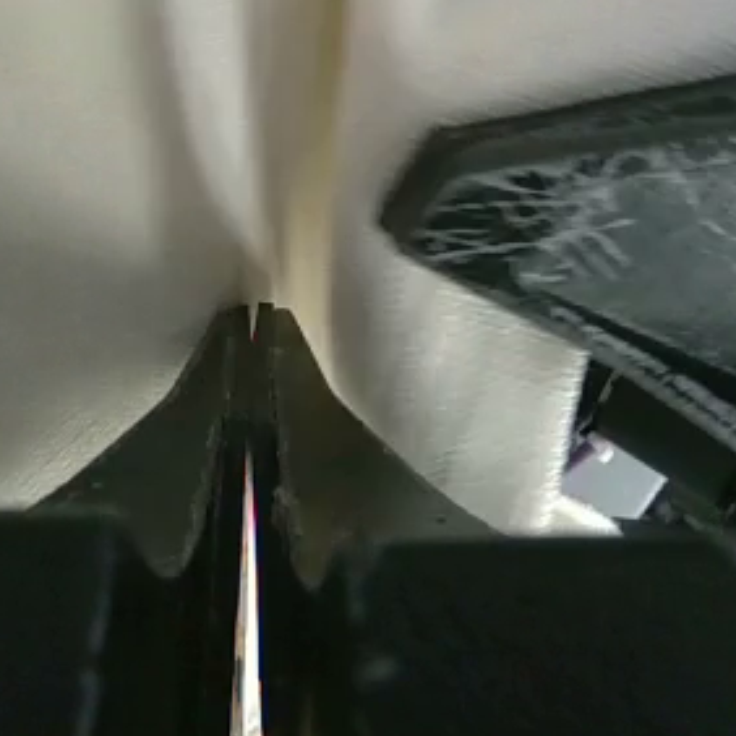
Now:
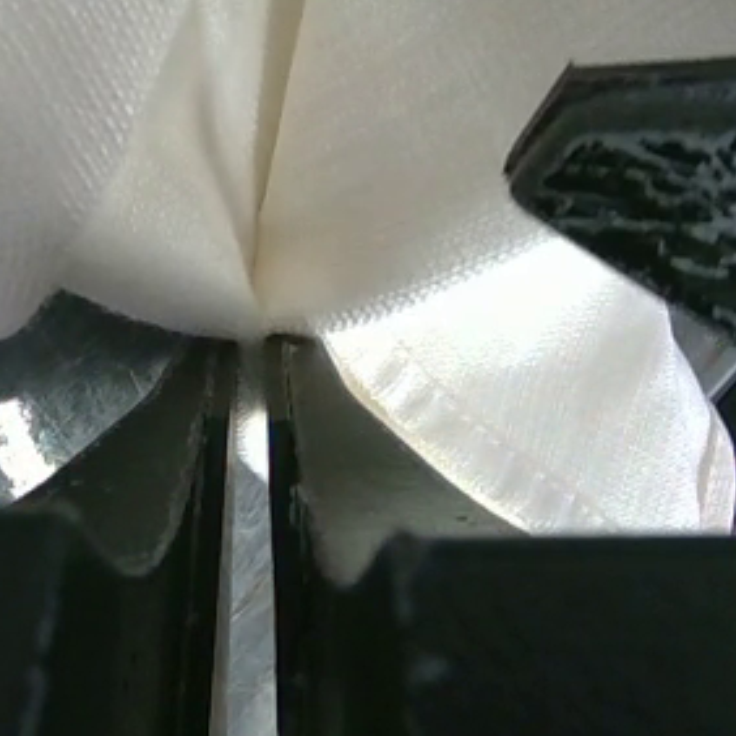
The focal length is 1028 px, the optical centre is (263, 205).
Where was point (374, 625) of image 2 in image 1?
on the gripper
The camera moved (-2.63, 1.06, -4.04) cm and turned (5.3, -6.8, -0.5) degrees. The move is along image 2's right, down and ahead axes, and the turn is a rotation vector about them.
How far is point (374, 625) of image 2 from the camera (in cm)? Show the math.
Same point in image 1: it moves with the camera, so can't triangulate
Depth ≈ 3.5 cm
